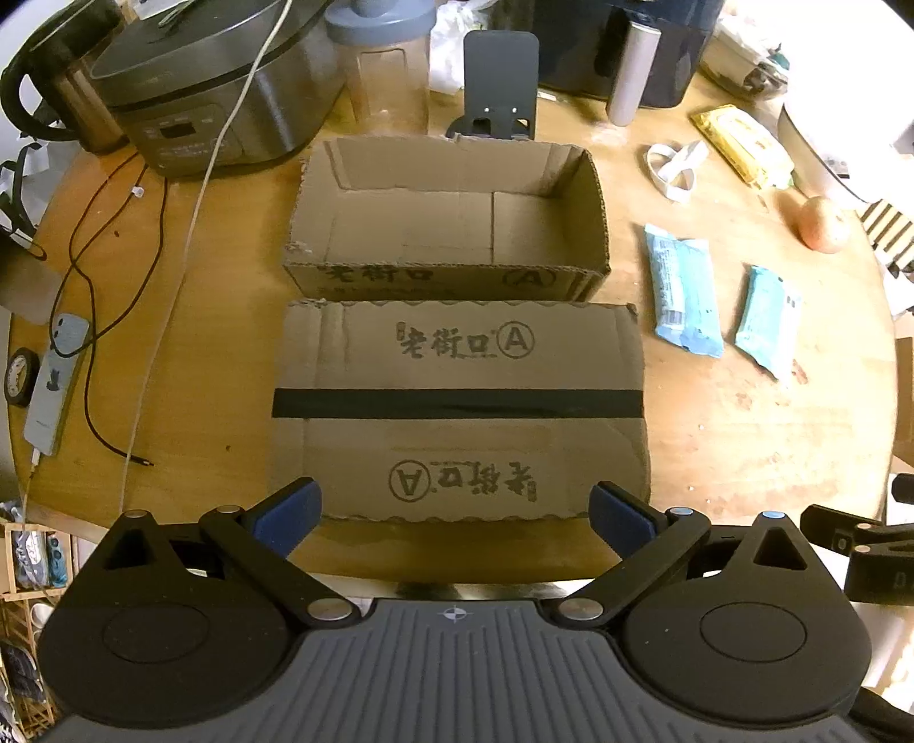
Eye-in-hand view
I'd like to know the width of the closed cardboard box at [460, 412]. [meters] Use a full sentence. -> The closed cardboard box at [460, 412] measures 0.127 m across.
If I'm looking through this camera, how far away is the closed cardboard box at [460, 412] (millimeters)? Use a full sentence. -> The closed cardboard box at [460, 412] sits 238 mm from the camera.
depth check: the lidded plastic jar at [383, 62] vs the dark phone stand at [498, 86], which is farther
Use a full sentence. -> Comparing how far the lidded plastic jar at [383, 62] and the dark phone stand at [498, 86] are from the camera, the farther is the dark phone stand.
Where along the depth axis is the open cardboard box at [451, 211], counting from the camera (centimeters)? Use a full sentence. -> The open cardboard box at [451, 211] appears at a camera distance of 36.7 cm.
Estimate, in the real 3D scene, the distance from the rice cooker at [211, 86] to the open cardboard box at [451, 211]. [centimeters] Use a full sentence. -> A string stretched from the rice cooker at [211, 86] to the open cardboard box at [451, 211] would measure 24.8 cm.
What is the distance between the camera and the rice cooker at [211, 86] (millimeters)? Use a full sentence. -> From where the picture was taken, the rice cooker at [211, 86] is about 240 mm away.
